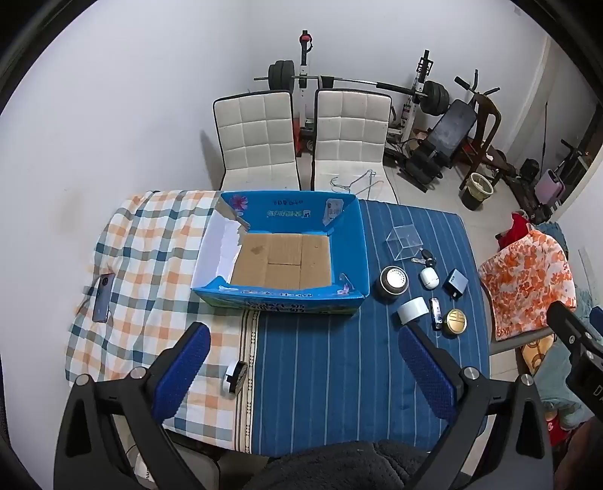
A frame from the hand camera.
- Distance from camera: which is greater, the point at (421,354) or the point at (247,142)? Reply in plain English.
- The point at (247,142) lies farther out.
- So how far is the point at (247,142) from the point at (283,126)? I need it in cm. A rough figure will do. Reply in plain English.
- About 21 cm apart.
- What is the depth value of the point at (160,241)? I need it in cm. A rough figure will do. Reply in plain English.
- 56 cm.
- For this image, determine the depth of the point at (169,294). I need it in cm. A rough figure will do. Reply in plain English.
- I'd say 49 cm.
